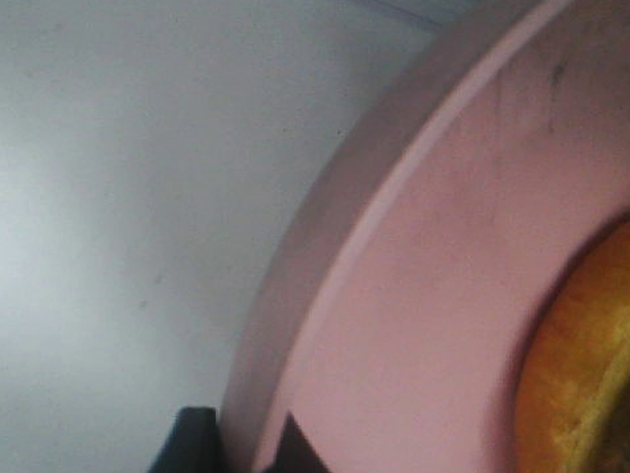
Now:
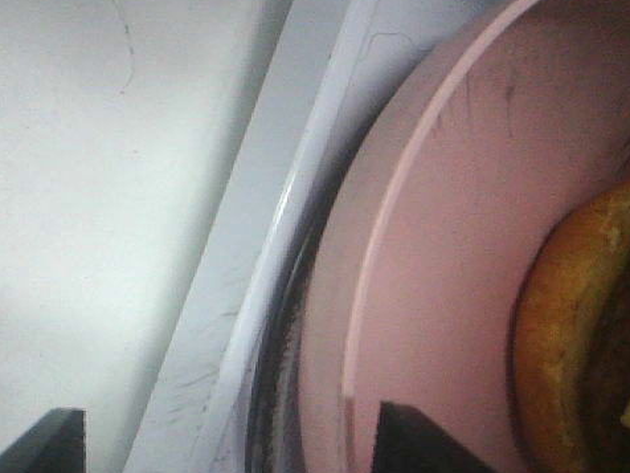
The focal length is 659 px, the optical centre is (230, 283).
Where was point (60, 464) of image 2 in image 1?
on the gripper
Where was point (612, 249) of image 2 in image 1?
out of view
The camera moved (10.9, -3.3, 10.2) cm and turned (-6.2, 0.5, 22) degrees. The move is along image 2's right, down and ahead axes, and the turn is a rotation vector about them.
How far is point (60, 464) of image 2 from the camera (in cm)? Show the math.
In image 1: it moves with the camera, so can't triangulate
Depth by eye ≈ 10.1 cm
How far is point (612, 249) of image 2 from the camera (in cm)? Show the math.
In image 1: out of view, so can't triangulate
Depth by eye ≈ 20.4 cm
